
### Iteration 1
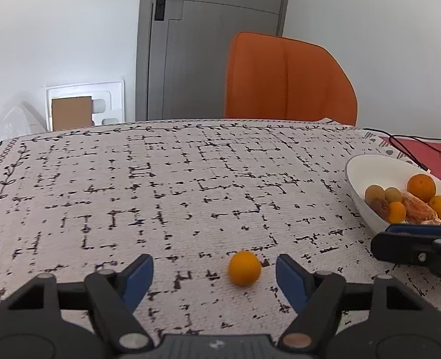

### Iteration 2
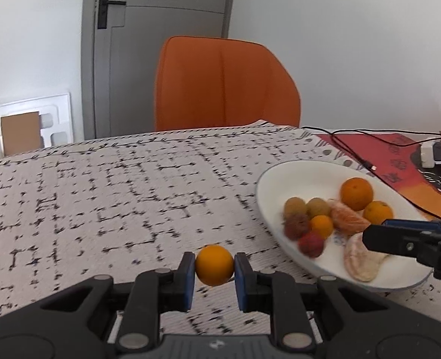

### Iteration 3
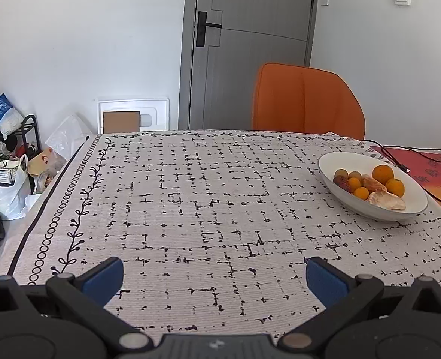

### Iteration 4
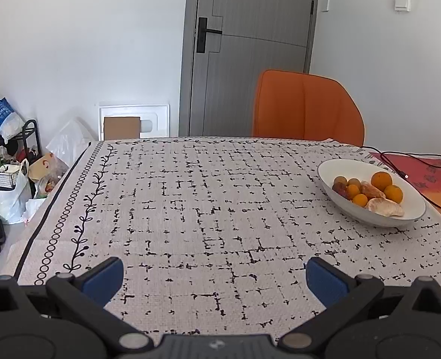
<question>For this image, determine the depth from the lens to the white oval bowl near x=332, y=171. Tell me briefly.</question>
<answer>I'd estimate 0.47m.</answer>
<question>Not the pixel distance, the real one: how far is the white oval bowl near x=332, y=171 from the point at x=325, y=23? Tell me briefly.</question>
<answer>1.54m or so.</answer>
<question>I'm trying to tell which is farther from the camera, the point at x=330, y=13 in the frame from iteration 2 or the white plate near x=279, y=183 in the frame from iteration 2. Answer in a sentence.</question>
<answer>It would be the point at x=330, y=13 in the frame from iteration 2.</answer>
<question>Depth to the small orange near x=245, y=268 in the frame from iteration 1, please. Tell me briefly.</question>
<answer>It's 0.18m away.</answer>
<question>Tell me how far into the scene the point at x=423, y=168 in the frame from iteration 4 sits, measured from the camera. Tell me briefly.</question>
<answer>It's 0.67m away.</answer>
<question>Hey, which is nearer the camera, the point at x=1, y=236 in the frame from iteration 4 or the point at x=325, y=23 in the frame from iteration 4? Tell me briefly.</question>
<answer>Closer: the point at x=1, y=236 in the frame from iteration 4</answer>
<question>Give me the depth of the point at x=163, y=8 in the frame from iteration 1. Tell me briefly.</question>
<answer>Approximately 1.29m.</answer>
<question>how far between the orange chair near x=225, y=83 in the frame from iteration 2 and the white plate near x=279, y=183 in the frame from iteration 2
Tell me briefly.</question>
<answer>Roughly 0.55m in a straight line.</answer>
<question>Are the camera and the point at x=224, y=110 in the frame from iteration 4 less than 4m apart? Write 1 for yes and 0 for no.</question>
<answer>1</answer>
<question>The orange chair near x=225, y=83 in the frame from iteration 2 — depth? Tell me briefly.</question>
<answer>Around 0.77m.</answer>
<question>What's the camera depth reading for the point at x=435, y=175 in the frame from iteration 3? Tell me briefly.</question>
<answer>The depth is 0.58m.</answer>
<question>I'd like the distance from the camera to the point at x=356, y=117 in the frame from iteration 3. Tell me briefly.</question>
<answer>Around 0.93m.</answer>
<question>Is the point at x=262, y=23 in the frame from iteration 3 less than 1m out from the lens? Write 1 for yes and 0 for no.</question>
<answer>0</answer>
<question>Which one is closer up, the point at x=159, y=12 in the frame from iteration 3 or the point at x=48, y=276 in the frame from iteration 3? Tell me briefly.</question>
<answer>It's the point at x=48, y=276 in the frame from iteration 3.</answer>
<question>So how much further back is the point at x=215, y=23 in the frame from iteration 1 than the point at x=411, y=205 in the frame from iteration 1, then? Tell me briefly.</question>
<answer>1.17m.</answer>
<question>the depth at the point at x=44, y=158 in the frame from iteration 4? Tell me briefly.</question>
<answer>The depth is 1.54m.</answer>
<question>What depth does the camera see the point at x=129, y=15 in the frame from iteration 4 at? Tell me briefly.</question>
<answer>Around 1.43m.</answer>
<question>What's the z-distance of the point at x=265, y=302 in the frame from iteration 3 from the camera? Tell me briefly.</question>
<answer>Somewhere near 0.24m.</answer>
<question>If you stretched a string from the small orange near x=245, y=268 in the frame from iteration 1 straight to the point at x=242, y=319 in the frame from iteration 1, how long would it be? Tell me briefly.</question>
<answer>Somewhere around 0.04m.</answer>
